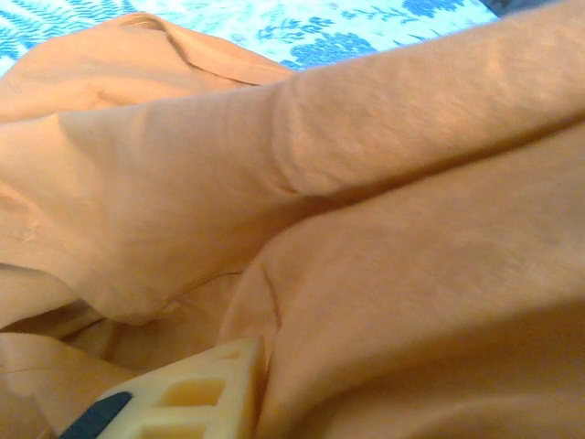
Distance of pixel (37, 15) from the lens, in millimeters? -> 316
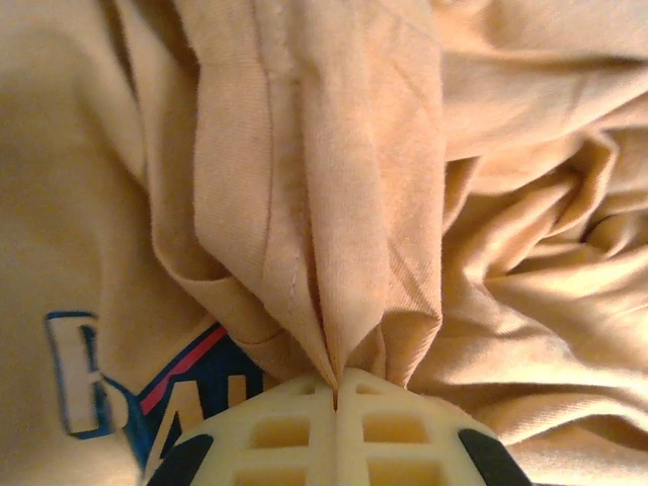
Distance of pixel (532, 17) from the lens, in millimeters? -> 96
